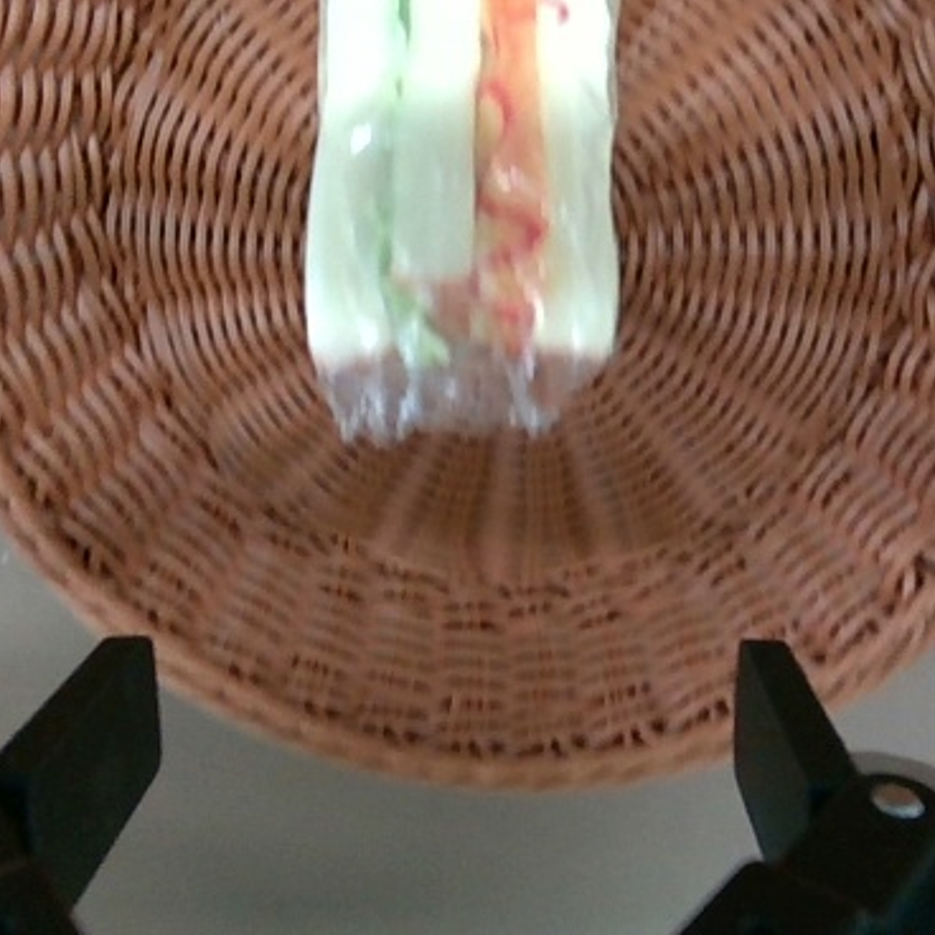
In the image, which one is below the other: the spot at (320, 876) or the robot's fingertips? The spot at (320, 876)
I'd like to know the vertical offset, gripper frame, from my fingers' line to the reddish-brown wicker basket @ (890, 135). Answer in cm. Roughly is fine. Up: 9cm
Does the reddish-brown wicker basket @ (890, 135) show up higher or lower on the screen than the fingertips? Higher
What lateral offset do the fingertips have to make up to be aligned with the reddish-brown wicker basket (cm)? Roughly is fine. Right: 11cm
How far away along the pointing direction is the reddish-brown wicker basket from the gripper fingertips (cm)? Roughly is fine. Roughly 11cm
